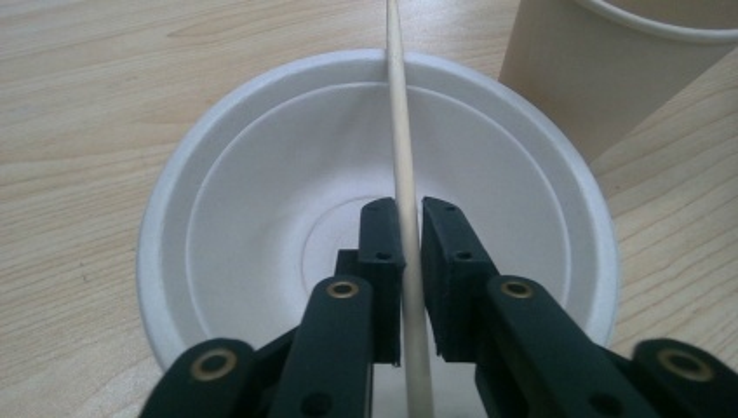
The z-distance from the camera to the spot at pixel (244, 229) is 13.4 centimeters.
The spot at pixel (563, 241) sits 11.9 centimeters from the camera.
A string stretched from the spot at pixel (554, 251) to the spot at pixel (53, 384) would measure 17.5 centimeters.
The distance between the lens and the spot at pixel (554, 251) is 12.2 centimeters.
